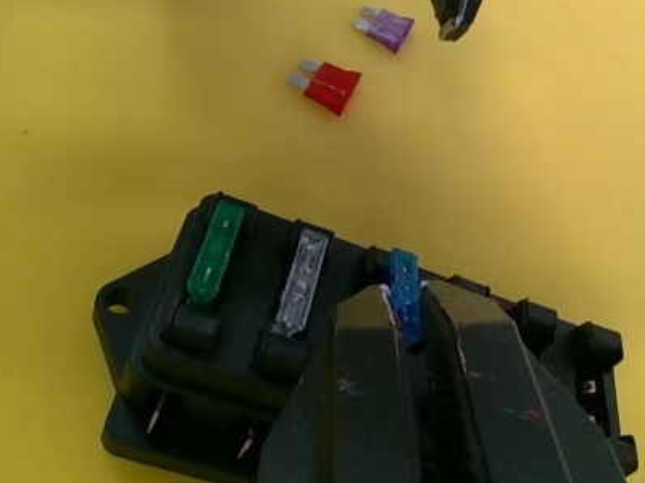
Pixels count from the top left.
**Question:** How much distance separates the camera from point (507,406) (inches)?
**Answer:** I'd say 2.5 in.

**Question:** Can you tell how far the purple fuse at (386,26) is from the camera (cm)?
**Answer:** Around 22.1 cm.

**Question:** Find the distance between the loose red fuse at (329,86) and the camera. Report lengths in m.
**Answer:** About 0.192 m from the camera.

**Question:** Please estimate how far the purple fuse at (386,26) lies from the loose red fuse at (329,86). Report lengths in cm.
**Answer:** Best guess: 4.6 cm.

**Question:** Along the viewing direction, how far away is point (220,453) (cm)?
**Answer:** The camera is 12.3 cm from point (220,453).

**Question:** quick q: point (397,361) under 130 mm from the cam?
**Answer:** Yes.

